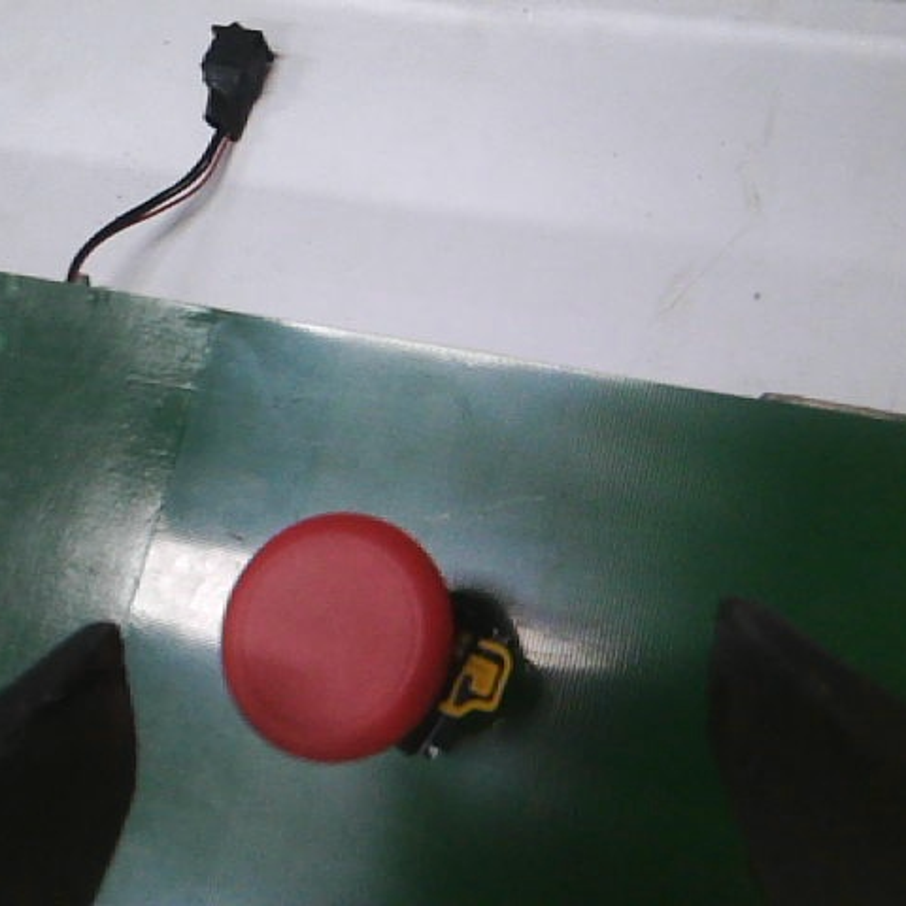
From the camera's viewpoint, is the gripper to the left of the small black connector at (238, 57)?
No
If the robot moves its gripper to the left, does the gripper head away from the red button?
No
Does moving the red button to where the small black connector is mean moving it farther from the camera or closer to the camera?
farther
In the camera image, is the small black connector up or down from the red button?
up
